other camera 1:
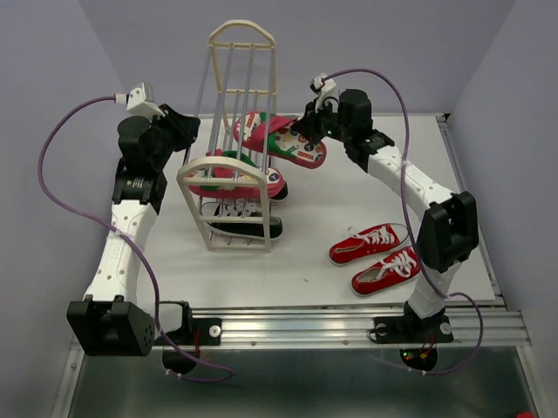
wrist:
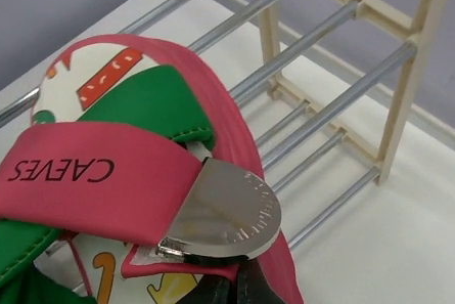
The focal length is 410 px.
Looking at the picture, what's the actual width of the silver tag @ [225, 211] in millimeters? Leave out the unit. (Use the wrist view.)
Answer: 32
